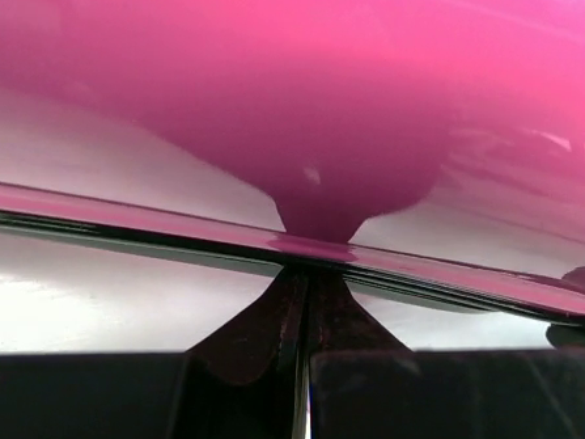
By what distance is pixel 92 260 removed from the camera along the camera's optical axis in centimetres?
23.0

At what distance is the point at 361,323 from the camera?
0.095 meters

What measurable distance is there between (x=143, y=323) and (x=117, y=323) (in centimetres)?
1.1

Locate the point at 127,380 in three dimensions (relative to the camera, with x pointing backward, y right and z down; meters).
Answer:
(-0.041, -0.013, 0.012)

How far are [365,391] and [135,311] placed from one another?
0.213 m

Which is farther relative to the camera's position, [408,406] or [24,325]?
[24,325]

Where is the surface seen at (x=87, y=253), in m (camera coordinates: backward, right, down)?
(-0.229, -0.089, 0.015)

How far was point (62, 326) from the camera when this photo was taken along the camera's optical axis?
0.729 feet

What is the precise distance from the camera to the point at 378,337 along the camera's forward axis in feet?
0.286

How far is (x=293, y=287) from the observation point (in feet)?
0.404

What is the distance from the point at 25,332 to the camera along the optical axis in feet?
0.714

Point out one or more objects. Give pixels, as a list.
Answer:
- luggage [344, 62]

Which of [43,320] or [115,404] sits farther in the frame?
[43,320]

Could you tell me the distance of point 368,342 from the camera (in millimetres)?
85

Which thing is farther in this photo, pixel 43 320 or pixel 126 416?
pixel 43 320

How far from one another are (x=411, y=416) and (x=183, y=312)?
0.217m

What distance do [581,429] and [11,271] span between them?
9.15 inches

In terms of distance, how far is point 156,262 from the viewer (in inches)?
9.33
